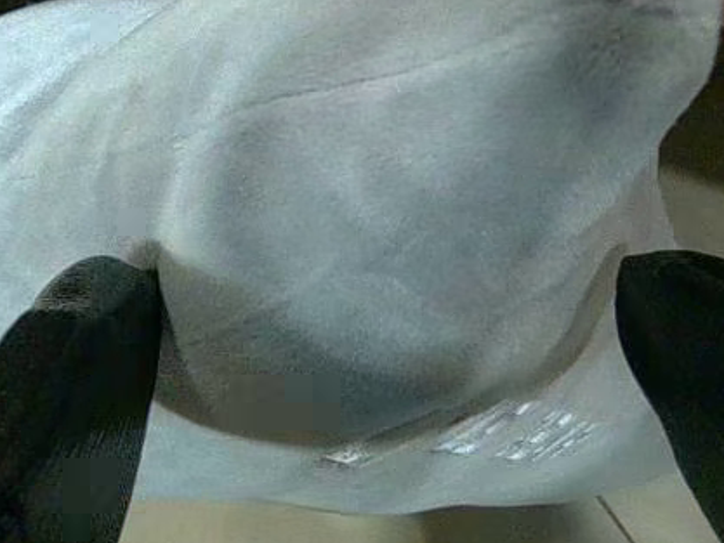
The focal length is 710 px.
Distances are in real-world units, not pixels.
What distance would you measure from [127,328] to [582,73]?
0.186ft

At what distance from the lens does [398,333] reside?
88mm

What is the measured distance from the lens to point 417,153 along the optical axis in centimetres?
7.7

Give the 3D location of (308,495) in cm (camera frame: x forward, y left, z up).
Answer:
(14.2, 1.1, -4.4)

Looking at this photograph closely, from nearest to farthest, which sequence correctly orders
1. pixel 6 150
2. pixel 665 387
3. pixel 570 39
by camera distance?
pixel 570 39 → pixel 665 387 → pixel 6 150

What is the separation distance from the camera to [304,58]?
8.2 centimetres

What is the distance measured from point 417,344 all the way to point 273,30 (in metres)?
0.043

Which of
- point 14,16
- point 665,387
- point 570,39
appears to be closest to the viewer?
point 570,39

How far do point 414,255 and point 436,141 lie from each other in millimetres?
14

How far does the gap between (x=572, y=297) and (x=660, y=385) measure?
0.78 inches

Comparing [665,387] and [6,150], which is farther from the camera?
[6,150]

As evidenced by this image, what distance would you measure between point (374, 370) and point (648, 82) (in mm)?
46

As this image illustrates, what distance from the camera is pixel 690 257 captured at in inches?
3.54

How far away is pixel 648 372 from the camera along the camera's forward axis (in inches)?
3.80

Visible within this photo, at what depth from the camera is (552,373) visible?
0.429 ft

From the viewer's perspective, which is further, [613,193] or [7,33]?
[7,33]

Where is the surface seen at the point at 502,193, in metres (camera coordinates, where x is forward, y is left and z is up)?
(0.078, -0.015, 0.009)

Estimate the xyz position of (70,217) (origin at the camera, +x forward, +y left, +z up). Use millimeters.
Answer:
(107, 45, 8)

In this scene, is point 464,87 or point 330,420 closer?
point 464,87

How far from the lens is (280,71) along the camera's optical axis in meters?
0.083

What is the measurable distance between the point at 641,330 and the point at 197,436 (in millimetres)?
64

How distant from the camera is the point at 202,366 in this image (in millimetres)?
94

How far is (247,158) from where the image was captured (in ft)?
0.276
